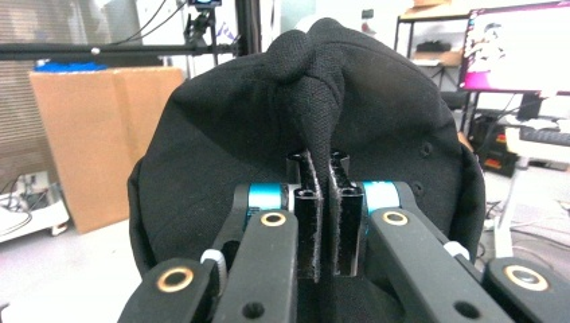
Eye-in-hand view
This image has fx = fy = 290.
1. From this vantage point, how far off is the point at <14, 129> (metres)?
1.834 metres
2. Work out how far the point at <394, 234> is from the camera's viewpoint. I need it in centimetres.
6.5 centimetres
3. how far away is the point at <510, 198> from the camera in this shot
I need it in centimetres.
148.3 centimetres
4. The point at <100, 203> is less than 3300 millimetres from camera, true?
yes
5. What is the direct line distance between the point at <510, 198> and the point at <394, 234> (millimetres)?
1820 millimetres
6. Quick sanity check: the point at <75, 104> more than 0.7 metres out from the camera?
yes
